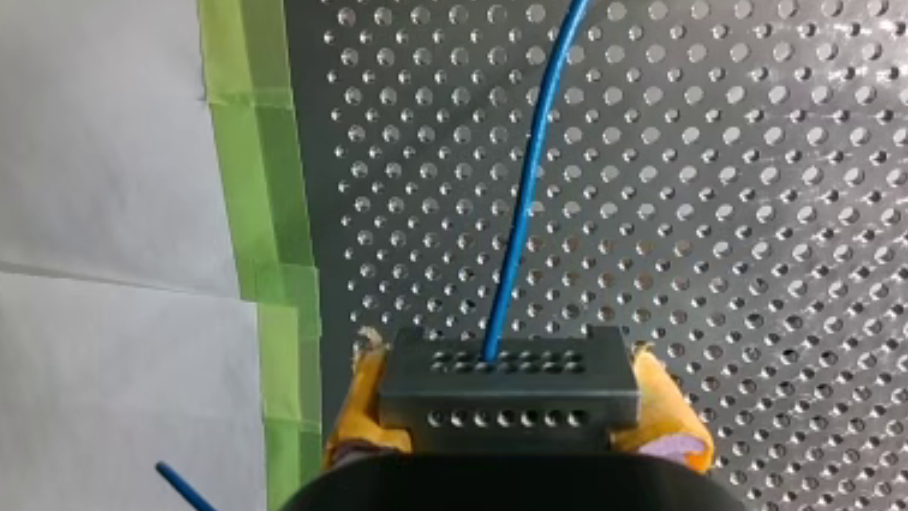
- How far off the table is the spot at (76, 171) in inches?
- about 0.0 inches
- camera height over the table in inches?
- about 15.2 inches
